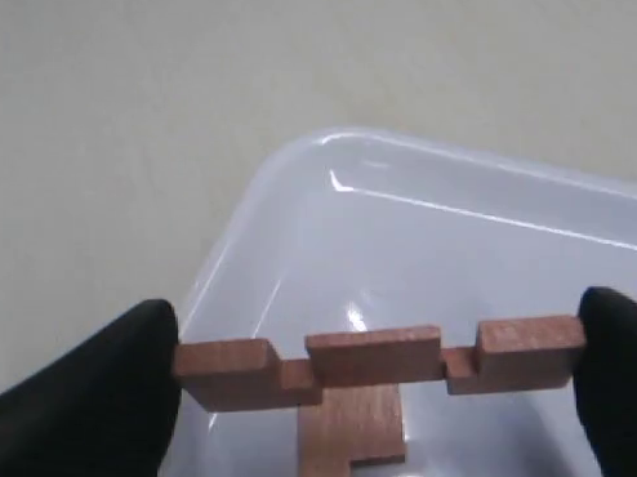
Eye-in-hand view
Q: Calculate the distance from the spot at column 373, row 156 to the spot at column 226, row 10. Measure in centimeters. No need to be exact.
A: 11 cm.
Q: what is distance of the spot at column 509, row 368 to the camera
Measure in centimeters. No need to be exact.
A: 12 cm.
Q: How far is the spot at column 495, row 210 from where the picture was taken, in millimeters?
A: 195 mm.
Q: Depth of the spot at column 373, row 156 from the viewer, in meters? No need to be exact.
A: 0.21 m.
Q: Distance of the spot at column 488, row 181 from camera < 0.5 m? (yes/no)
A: Yes.
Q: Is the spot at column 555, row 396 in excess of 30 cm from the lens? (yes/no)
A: No.
